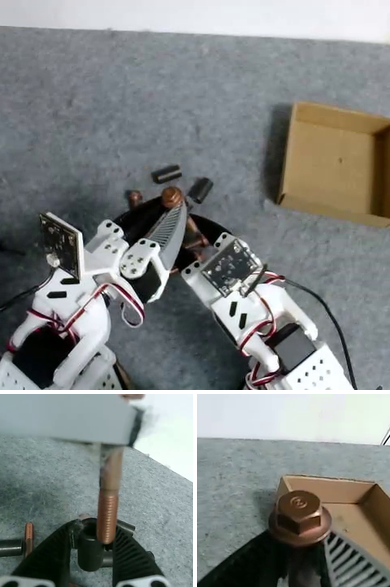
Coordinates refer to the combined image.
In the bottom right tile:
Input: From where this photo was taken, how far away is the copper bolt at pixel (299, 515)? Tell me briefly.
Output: 11cm from the camera.
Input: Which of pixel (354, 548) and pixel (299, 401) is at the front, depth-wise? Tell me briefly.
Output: Going with pixel (354, 548).
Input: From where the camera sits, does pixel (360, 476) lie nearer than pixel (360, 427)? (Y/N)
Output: Y
